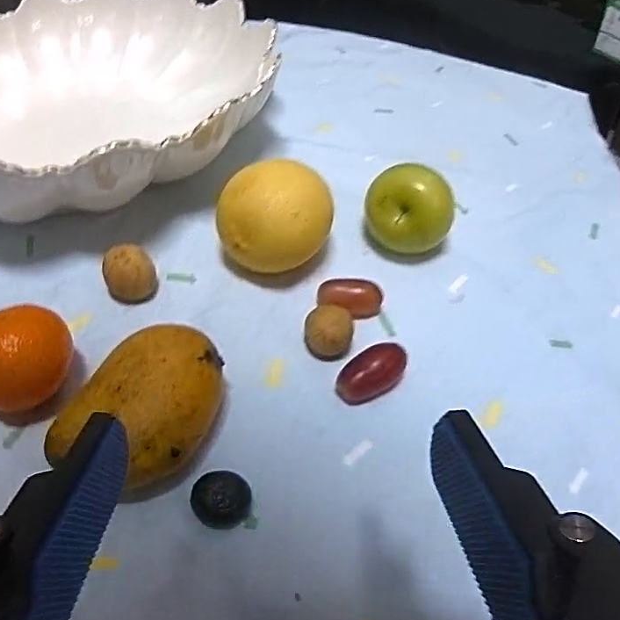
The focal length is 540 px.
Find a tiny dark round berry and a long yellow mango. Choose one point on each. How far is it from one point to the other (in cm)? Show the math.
Tiny dark round berry: at (219, 497), depth ≈ 17.6 cm
Long yellow mango: at (147, 400), depth ≈ 17.8 cm
Difference in the image plane ≈ 4.2 cm
Depth difference = 17.8 − 17.6 = 0.2 cm
Straight-line distance = √(difference in the image plane² + depth difference²) = √(4.2² + 0.2²) = 4.2 cm
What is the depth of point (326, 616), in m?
0.15
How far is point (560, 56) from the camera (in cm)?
47.8
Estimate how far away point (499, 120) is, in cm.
40.1
